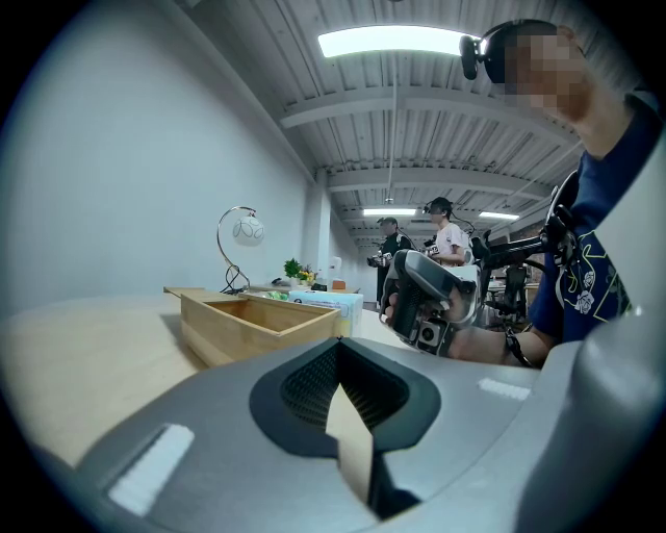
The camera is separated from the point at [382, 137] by 2.12 m.
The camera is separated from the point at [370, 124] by 1.91 m.
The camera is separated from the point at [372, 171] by 2.87 m.
